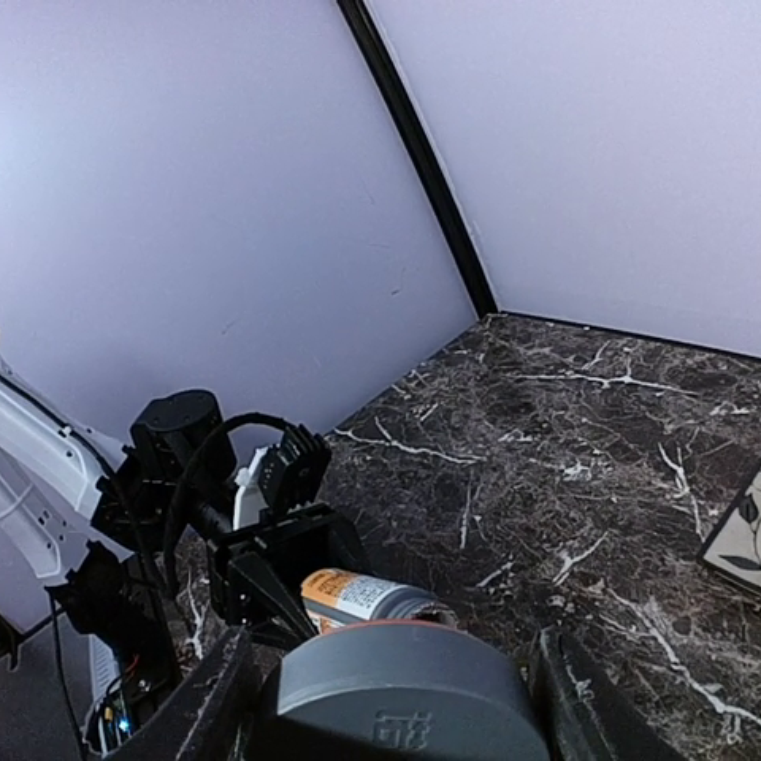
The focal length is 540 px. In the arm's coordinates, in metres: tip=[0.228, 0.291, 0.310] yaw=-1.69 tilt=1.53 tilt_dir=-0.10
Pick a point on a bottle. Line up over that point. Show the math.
Bottle: at (338, 598)
Where the gripper would land: below the picture
Gap right in the picture: about -0.090 m
Gap up in the picture: about 0.138 m
Picture right, in the arm's axes = (cos(yaw), sin(yaw)) = (cos(-1.69), sin(-1.69)) = (-0.119, -0.993)
Picture up, in the arm's axes = (-sin(yaw), cos(yaw)) = (0.993, -0.119)
Move = gap right * picture right + gap up * picture up = -0.090 * (-0.119, -0.993) + 0.138 * (0.993, -0.119) = (0.148, 0.073) m
Target = tip + move = (0.228, 0.291) + (0.148, 0.073) = (0.376, 0.364) m
Length of the move = sqrt(0.148^2 + 0.073^2) = 0.165 m
Lined up before the move (within 0.02 m)? 0.165 >= 0.02, so no
